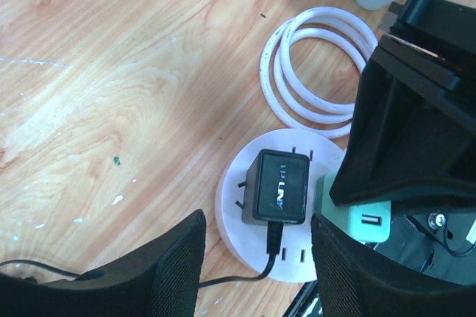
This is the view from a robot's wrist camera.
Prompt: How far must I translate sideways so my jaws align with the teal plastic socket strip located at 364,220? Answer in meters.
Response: Right: 0.055 m.

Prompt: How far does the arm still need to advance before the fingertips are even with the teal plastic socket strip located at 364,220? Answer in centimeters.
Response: About 0.8 cm.

